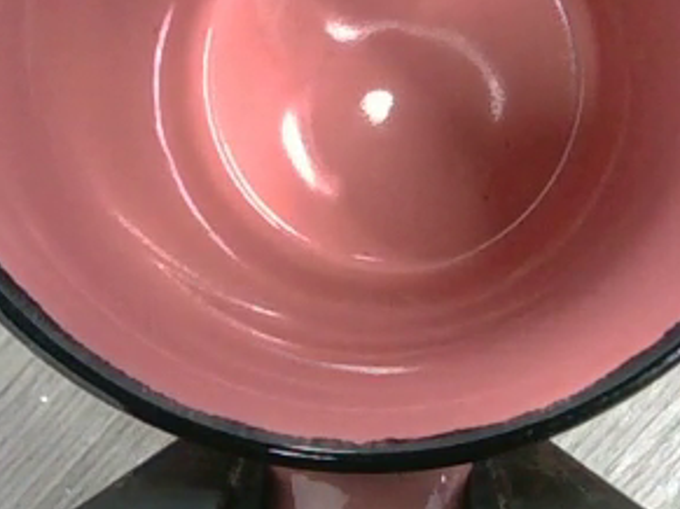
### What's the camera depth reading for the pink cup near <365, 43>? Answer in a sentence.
The distance from the camera to the pink cup near <365, 43> is 12.9 cm.

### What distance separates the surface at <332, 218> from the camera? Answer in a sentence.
Judging by eye, the surface at <332, 218> is 13.0 cm from the camera.

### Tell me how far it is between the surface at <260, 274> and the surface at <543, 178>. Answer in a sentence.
Taking depth into account, the surface at <260, 274> and the surface at <543, 178> are 3.8 cm apart.

